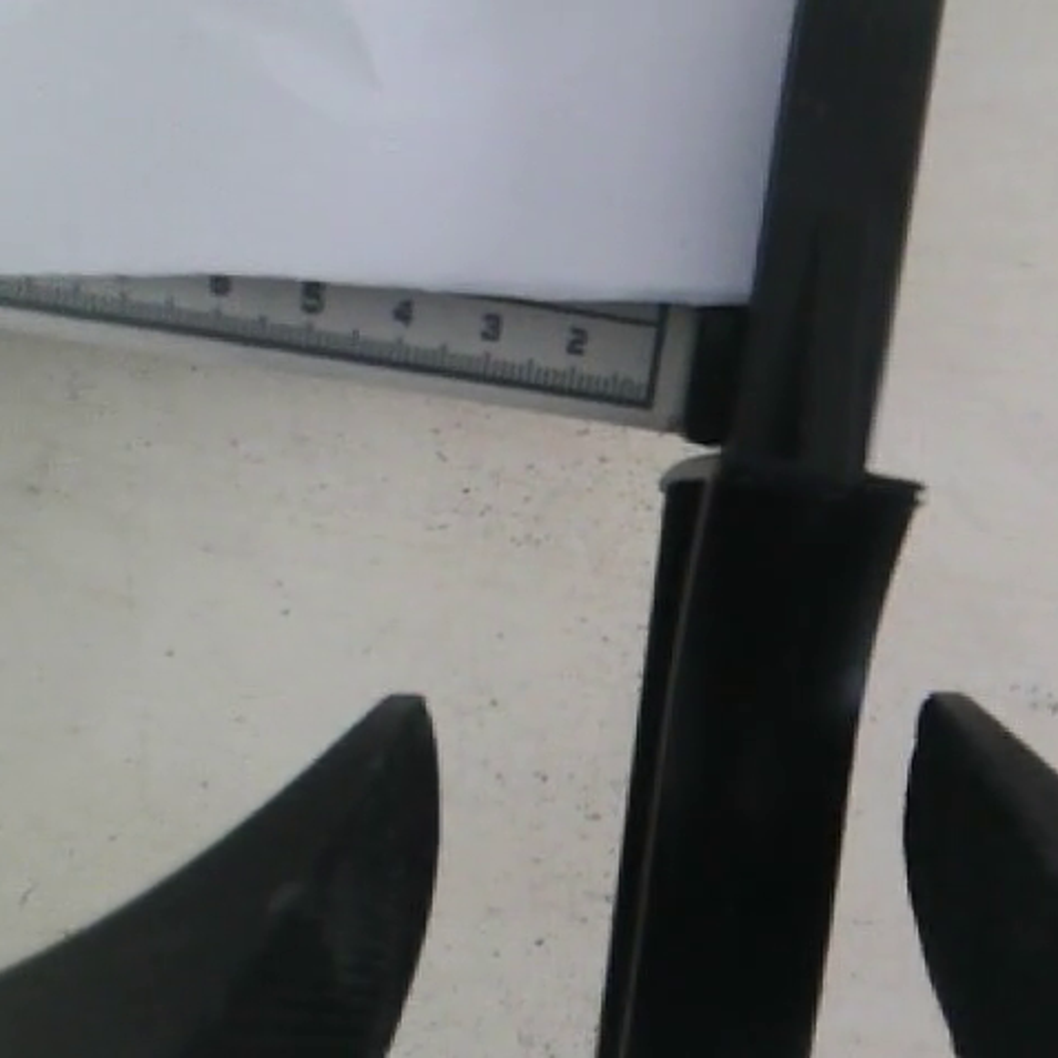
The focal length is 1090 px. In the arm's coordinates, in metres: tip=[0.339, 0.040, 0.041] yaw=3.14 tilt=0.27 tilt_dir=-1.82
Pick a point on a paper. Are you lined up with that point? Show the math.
Paper: pixel (560, 147)
Spot straight below the gripper: (676, 768)
Gap right in the picture ≈ -0.014 m
Gap up in the picture ≈ 0.068 m
Picture right, in the arm's axes = (cos(yaw), sin(yaw)) = (cos(3.14), sin(3.14)) = (-1.000, 0.002)
Picture up, in the arm's axes = (-sin(yaw), cos(yaw)) = (-0.002, -1.000)
Move = gap right × picture right + gap up × picture up = -0.014 × (-1.000, 0.002) + 0.068 × (-0.002, -1.000) = (0.014, -0.068) m
Goal = tip + move = (0.339, 0.040) + (0.014, -0.068) = (0.353, -0.028) m
Distance to move = √(0.014² + (-0.068)²) = 0.069 m
Lined up (within 0.02 m)? 0.069 ≥ 0.02, so no
